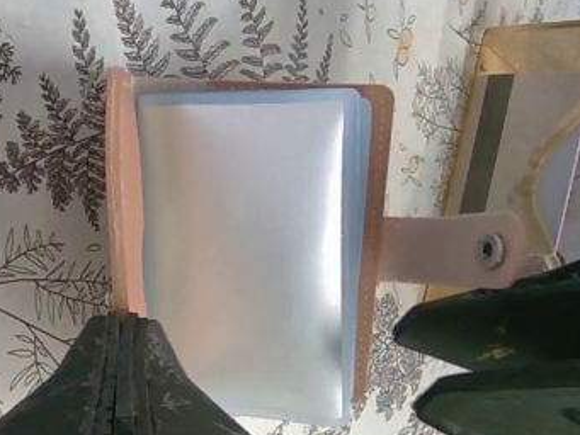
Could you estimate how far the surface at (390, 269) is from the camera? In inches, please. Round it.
~9 in
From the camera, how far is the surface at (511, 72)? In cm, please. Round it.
~40 cm
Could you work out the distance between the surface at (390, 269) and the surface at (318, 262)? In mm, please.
~33 mm
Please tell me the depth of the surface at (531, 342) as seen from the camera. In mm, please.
~224 mm
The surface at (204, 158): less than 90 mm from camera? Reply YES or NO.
NO
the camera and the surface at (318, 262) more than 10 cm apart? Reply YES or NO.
YES
